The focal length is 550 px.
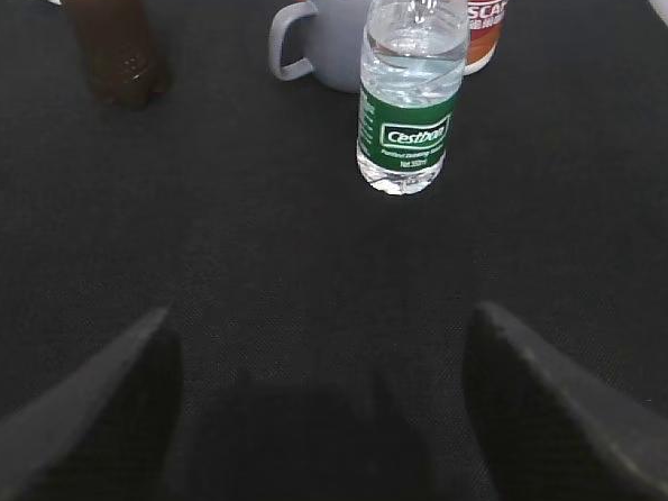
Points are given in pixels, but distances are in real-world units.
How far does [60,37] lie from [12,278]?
0.201 m

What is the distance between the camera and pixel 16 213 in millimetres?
291

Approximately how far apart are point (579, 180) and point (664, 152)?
5.4 centimetres

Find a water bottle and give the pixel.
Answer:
(412, 85)

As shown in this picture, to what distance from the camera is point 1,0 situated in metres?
0.410

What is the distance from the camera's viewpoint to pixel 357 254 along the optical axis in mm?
270

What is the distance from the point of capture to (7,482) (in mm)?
62

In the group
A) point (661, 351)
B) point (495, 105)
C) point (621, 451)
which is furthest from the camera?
point (495, 105)

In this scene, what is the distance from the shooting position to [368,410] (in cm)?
22.7

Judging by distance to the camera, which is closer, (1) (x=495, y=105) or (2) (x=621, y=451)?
(2) (x=621, y=451)

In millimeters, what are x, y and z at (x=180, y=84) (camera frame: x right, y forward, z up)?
(-98, 348, 106)

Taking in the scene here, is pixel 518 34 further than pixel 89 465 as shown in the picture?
Yes

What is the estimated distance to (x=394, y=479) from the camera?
0.213 m

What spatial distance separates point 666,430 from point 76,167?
309mm

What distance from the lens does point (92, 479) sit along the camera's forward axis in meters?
0.078

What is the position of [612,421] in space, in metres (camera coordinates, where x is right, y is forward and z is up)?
(0.038, 0.076, -0.023)

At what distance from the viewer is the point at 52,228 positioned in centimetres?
28.5
